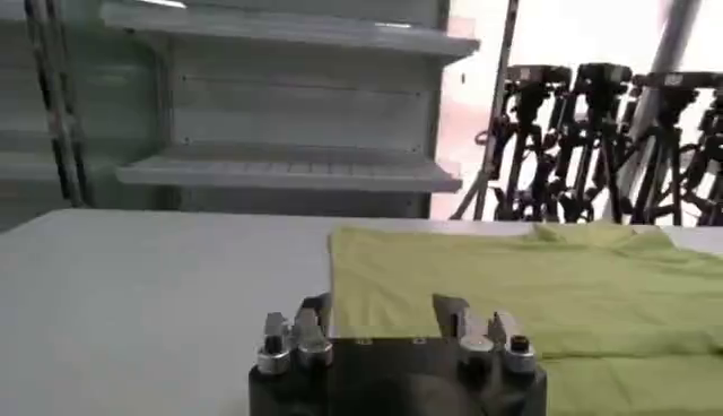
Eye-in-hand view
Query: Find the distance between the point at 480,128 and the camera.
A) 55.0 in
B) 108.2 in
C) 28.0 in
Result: A)
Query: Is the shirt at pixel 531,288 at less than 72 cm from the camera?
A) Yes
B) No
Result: A)
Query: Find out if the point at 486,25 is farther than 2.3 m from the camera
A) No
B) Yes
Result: A)
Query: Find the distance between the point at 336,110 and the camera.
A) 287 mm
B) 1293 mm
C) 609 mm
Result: B)
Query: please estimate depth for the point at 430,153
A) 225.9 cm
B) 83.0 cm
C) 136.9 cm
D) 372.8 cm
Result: C)
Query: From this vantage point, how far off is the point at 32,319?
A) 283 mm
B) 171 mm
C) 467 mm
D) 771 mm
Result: A)
